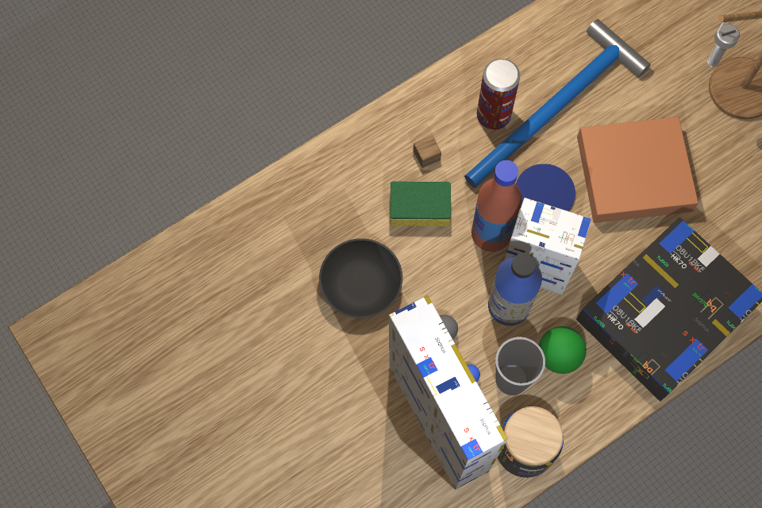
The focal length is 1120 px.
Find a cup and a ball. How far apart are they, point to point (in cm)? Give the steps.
Cup: pixel (518, 365), depth ≈ 158.4 cm
Ball: pixel (563, 349), depth ≈ 153.2 cm
Offset across the image ≈ 6.1 cm
Depth offset = 158.4 − 153.2 = 5.2 cm
Total distance = √(offset across the image² + depth offset²) = √(6.1² + 5.2²) = 8.0 cm
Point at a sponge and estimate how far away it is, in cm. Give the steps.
Location: (421, 203)
Edge pixels: (390, 203), (450, 203)
Size in the image = 450 − 390 = 60 px
Real size ≈ 8.7 cm
Depth = focal length × real size / size in the image = 1120 × 8.7 / 60 = 162.4 cm
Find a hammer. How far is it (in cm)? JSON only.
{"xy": [563, 97], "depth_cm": 170.2}
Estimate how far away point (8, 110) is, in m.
2.710
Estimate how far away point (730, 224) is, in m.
1.660
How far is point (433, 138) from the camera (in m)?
1.676
